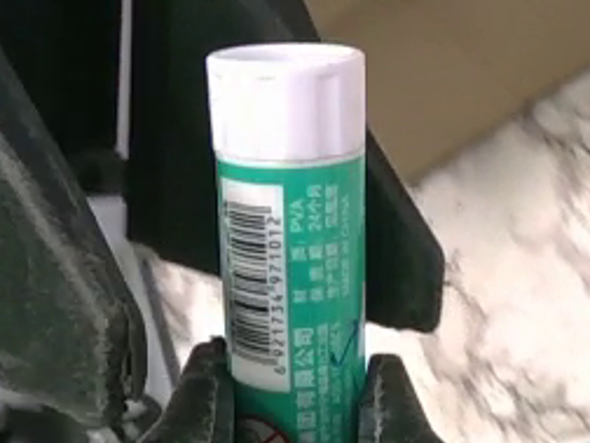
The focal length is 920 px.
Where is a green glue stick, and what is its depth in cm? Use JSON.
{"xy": [291, 270], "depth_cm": 11.5}
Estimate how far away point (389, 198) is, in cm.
13.3
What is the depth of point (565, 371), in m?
0.457
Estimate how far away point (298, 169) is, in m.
0.111
